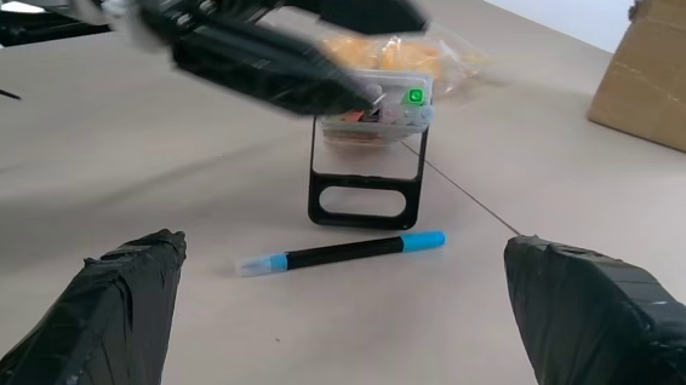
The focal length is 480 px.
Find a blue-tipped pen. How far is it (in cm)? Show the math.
Pixel: (341, 253)
Edge pixels: (240, 268), (446, 237)
Span in the image = sqrt((446 - 240)**2 + (268 - 237)**2) = 208 px
Actual span ~ 14.3 cm
Distance = focal length * actual span / span in the image = 480 * 14.3 / 208 = 33.0 cm
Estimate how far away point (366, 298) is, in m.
0.296
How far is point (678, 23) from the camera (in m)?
0.390
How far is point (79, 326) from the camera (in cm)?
6.2
